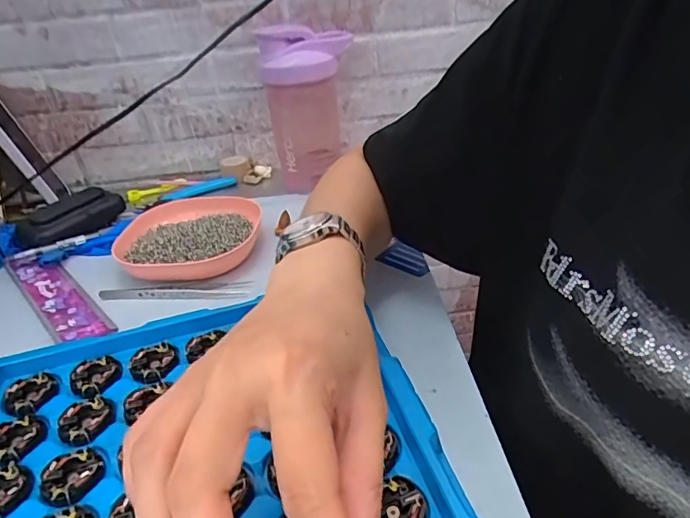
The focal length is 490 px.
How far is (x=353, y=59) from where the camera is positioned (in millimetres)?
581

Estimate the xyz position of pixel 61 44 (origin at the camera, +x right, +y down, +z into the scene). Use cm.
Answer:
(-33.4, -25.3, 57.3)

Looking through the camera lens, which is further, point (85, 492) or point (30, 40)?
point (30, 40)

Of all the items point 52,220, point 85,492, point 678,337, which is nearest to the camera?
point 678,337

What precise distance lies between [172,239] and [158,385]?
185 mm

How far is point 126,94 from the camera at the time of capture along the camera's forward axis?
1.975ft

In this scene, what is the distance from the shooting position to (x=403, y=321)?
373 millimetres

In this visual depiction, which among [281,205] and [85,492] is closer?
[85,492]

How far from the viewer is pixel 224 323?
363 mm

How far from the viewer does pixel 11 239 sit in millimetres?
505

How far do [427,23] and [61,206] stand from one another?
0.465 m

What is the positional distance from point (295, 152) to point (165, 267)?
214mm

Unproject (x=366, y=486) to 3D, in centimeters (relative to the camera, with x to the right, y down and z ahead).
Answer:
(0.8, 8.5, 18.2)

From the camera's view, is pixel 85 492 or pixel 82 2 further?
pixel 82 2

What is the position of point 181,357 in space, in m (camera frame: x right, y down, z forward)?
(-0.115, 0.070, 0.343)

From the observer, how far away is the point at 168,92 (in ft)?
1.953

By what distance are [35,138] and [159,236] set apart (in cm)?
28.9

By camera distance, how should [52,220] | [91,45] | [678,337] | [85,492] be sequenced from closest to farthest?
[678,337] < [85,492] < [52,220] < [91,45]

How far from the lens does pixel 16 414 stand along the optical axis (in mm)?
316

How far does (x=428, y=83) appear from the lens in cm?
60.8

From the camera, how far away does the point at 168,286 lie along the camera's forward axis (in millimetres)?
430

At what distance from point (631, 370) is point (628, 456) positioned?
4.1 centimetres

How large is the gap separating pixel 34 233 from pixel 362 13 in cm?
43.3
